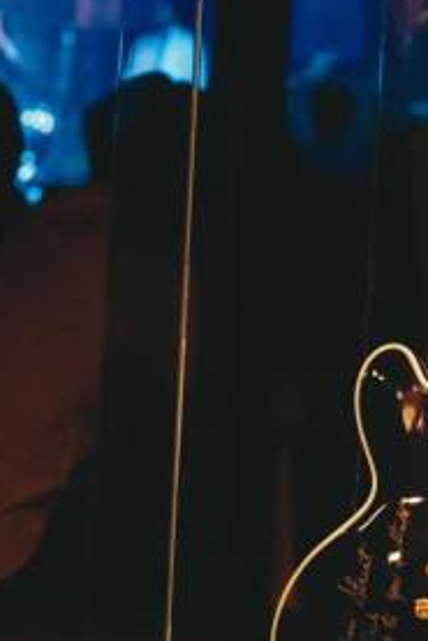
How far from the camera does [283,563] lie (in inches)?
114

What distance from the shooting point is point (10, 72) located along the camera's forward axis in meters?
6.08

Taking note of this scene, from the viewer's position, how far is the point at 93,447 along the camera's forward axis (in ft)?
11.1

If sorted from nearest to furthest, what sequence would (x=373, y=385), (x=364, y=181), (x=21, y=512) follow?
1. (x=373, y=385)
2. (x=364, y=181)
3. (x=21, y=512)

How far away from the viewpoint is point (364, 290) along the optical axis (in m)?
2.93

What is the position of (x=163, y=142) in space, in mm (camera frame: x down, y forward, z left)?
(-225, 2507, 64)

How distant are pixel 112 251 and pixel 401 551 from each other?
62 cm

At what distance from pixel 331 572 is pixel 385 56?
2.56ft

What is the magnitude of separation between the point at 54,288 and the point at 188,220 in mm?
868

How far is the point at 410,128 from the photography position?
2.77m

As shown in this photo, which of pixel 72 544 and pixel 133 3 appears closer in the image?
pixel 133 3

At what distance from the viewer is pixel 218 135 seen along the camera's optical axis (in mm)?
2510

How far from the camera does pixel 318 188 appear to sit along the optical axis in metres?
2.85

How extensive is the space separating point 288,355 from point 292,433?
0.12 m

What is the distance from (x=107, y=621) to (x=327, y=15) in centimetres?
89

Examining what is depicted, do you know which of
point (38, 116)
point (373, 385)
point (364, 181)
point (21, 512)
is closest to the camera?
point (373, 385)

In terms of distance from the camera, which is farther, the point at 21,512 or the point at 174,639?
the point at 21,512

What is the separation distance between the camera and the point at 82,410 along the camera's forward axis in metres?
3.33

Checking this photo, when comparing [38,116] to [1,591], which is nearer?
[1,591]

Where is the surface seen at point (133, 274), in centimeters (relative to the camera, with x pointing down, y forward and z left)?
(-6, 261, 11)

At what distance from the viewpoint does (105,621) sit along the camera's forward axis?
2770mm

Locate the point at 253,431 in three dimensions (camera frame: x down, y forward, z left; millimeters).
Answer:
(158, 2850, -56)

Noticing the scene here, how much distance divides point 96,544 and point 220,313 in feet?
1.25
